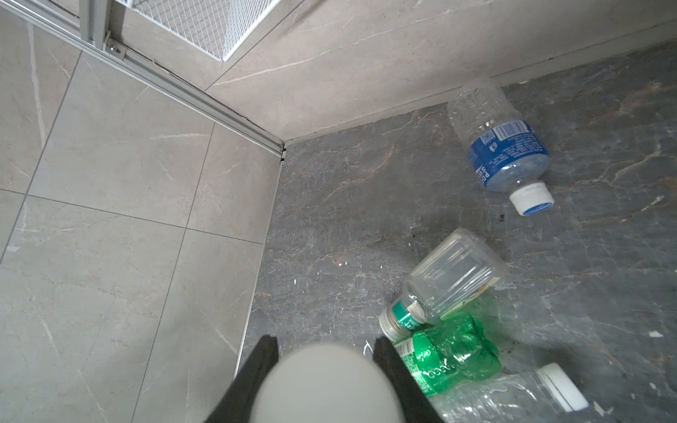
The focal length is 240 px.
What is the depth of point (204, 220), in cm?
60.4
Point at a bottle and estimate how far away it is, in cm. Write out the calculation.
Location: (508, 156)
Edge pixels: (462, 87), (542, 210)
Apparent size = √((542 − 462)² + (210 − 87)²) = 147 px
Physical size ≈ 16.3 cm
Distance from the camera = focal length × physical size / apparent size = 240 × 16.3 / 147 = 26.6 cm
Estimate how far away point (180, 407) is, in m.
0.576
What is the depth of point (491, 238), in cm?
29.3
